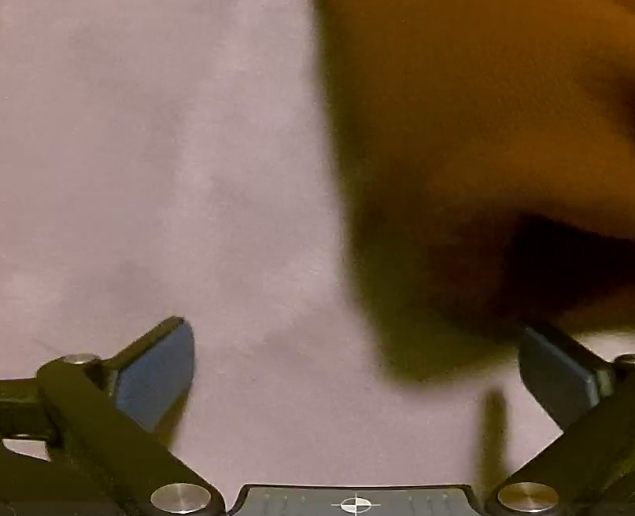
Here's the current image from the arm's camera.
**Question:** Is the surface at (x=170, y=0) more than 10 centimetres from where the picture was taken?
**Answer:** Yes.

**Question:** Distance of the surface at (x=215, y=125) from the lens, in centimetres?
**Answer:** 22.8 centimetres.

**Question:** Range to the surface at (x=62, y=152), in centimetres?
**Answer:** 21.5 centimetres.

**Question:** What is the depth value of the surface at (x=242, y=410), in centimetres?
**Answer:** 16.5 centimetres.

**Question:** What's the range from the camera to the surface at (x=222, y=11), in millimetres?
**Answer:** 267 millimetres.

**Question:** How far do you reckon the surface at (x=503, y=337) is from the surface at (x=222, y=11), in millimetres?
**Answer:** 200 millimetres.

